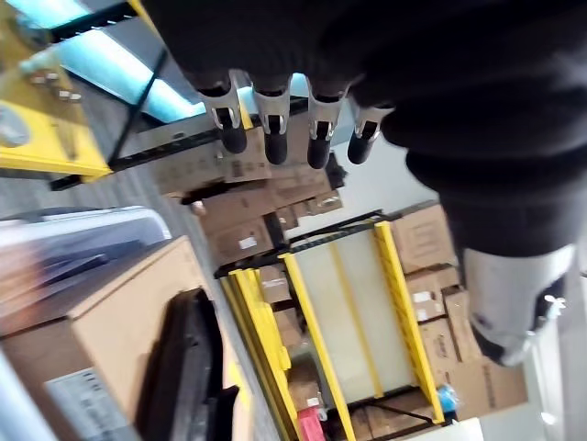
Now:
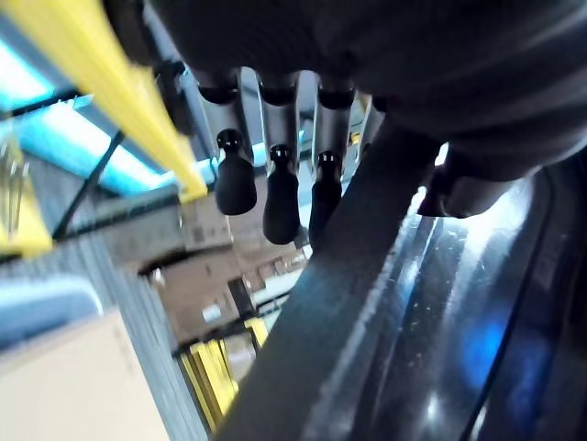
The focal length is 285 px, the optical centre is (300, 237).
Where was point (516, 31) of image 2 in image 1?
on the gripper
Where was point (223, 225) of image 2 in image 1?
[261, 161]
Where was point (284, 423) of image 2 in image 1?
moved
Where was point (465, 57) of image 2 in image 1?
on the gripper
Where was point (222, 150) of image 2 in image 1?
moved
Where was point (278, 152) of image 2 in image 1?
moved
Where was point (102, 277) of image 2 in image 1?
[150, 202]
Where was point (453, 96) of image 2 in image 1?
on the gripper
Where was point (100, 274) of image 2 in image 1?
[148, 199]
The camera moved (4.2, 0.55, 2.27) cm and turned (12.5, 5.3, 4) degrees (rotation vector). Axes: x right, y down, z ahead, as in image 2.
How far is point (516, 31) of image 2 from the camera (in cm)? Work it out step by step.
Match in image 1: it moves with the camera, so can't triangulate
Depth ≈ 5.4 cm
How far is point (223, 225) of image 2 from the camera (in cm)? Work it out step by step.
Match in image 1: (261, 161)
Lens distortion: small
Corrected for the turn = (261, 161) rotated by (-12.5, -5.3, -4) degrees = (232, 228)
Disparity in x = 232 - 223 = 9 px, too small to triangulate
Depth ≈ 141.3 cm
